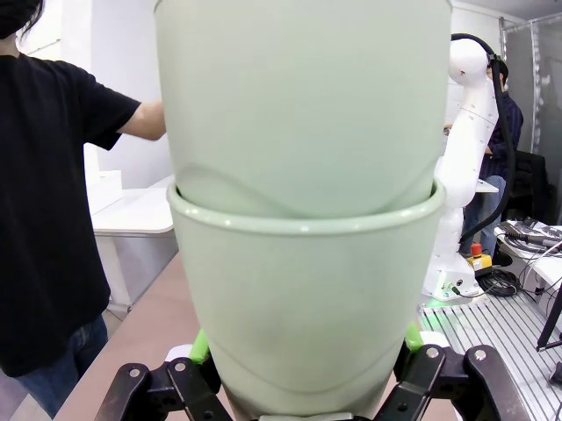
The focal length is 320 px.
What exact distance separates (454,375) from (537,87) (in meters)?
3.83

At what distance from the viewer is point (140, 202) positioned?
1449mm

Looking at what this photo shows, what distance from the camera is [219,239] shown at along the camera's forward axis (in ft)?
0.21

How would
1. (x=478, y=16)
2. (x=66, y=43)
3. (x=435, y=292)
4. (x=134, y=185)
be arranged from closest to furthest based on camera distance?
(x=435, y=292) < (x=66, y=43) < (x=134, y=185) < (x=478, y=16)

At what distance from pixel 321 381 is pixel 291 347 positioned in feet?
0.06

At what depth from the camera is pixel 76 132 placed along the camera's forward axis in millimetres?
551

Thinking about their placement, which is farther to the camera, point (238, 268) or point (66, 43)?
point (66, 43)

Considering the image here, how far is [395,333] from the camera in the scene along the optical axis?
0.08 metres

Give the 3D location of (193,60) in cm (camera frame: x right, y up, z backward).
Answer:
(-1.7, 2.9, -5.3)

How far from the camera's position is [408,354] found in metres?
0.10

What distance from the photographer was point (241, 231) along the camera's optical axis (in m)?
0.06

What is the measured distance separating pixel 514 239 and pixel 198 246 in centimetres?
123.7

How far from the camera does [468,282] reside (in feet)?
2.73

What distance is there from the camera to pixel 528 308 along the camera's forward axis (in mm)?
736

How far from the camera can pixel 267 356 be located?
0.08 metres

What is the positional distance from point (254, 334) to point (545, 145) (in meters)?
3.70

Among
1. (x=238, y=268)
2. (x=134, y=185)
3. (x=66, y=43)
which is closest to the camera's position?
(x=238, y=268)

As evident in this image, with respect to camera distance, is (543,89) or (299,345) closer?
(299,345)

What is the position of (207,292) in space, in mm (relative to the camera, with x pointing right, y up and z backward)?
(-19, -19, -75)

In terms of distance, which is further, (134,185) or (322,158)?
(134,185)

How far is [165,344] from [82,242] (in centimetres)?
27.9

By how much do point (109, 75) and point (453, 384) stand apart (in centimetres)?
225.7

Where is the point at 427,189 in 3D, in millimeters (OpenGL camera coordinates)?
(34, 6, -69)
